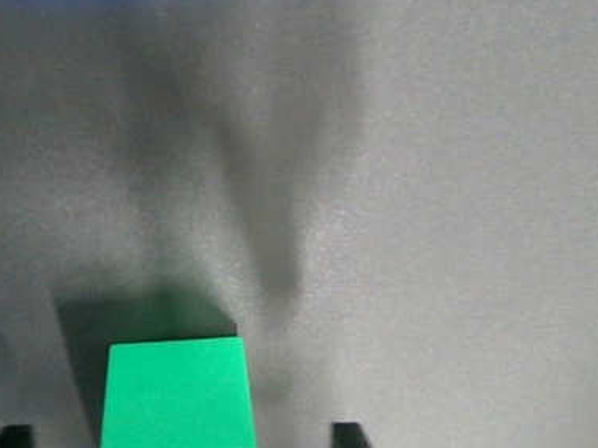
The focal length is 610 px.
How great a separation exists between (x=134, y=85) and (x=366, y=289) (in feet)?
0.260

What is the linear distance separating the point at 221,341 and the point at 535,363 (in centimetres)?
10.3

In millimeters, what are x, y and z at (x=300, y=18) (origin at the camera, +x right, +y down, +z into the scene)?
(0, -37, 111)

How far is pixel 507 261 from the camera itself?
164 mm

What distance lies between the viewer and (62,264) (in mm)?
131

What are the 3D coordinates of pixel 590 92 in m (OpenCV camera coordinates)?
(0.061, -0.028, 0.138)

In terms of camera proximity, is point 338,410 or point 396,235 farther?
point 338,410

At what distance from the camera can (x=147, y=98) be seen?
0.370 ft

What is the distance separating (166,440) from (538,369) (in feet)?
0.415

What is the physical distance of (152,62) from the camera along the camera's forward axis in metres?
0.109

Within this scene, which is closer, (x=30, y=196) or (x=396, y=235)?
(x=30, y=196)

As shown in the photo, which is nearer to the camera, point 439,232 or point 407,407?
point 439,232

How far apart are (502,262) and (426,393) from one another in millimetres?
53

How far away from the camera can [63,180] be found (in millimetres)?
118

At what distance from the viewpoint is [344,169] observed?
0.134 meters

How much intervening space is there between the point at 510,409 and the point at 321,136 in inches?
5.18

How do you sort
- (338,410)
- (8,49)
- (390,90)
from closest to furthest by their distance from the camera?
(8,49) < (390,90) < (338,410)

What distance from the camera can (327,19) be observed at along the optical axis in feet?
0.370

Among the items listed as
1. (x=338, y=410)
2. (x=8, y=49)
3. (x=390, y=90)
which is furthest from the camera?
(x=338, y=410)

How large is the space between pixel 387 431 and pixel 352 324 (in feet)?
0.186

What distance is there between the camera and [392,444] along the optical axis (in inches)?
8.15

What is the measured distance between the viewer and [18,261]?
12.7 centimetres

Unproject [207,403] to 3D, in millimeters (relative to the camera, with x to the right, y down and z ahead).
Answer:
(-20, 40, 134)
